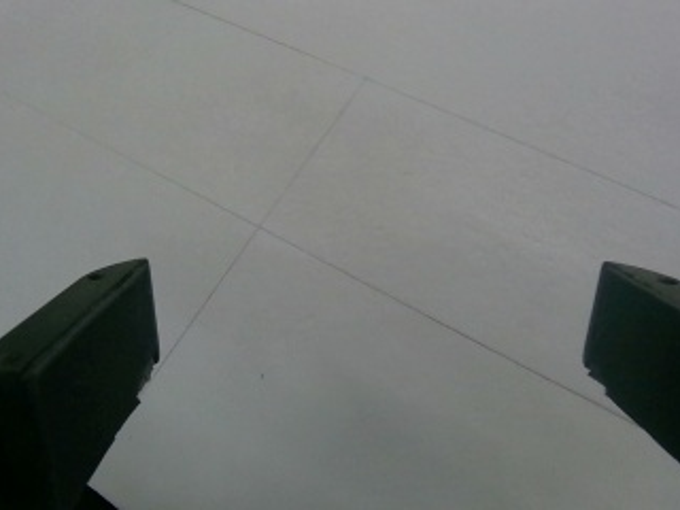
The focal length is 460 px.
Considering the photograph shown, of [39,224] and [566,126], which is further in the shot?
[566,126]

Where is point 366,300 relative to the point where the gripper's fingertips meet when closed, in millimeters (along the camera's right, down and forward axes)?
(5, 11, 67)

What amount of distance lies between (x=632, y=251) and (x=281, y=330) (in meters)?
0.143

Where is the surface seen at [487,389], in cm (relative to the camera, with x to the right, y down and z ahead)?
(5.2, 4.8, 16.6)

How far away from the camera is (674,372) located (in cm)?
7.9

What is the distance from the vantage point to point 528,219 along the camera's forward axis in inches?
7.61

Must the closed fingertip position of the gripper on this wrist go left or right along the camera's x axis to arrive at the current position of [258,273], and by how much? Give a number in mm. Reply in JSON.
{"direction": "left", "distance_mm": 38}

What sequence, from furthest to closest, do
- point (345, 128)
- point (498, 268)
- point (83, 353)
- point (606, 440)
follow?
point (345, 128) → point (498, 268) → point (606, 440) → point (83, 353)

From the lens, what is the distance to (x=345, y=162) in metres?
0.204

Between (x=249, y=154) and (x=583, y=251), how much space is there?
146 millimetres

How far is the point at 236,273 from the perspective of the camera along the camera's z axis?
0.183m

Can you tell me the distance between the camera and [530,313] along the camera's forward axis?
0.582 feet

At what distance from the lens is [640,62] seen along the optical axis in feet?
0.749

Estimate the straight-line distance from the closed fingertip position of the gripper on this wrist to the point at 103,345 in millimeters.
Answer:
60

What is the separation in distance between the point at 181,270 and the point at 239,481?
81mm

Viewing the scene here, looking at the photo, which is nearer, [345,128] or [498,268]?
[498,268]

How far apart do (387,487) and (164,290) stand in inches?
4.30

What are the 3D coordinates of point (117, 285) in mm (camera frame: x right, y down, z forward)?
(-38, 5, 77)

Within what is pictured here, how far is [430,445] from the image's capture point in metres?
0.159

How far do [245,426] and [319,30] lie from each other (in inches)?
7.54

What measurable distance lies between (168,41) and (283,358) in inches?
6.84

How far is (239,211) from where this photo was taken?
194 millimetres

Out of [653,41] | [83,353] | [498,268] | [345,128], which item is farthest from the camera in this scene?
[653,41]

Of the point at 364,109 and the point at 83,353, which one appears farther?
the point at 364,109

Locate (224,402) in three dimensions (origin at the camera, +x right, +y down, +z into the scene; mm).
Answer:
(-41, 53, 163)

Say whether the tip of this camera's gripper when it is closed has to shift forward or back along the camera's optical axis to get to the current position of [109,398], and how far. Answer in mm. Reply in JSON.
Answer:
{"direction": "back", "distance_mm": 40}

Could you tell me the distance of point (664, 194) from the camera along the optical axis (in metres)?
0.199
